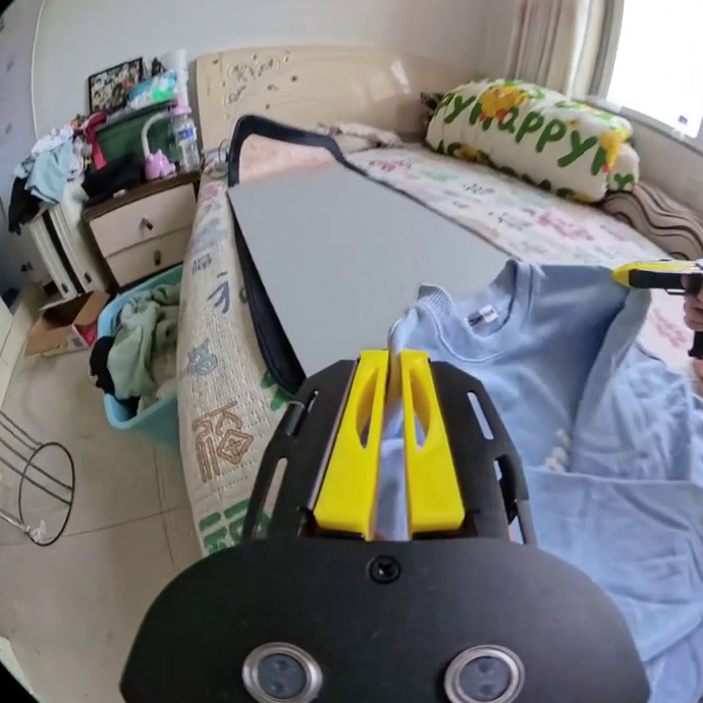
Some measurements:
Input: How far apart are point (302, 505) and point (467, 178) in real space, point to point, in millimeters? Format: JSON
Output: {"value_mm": 1210}
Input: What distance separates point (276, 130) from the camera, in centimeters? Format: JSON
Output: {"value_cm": 91.3}
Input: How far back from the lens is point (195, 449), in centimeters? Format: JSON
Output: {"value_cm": 29.0}
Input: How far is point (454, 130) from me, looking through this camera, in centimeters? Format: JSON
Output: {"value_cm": 111.4}
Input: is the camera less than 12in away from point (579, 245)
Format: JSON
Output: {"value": false}
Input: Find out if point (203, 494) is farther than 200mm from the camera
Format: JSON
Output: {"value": true}
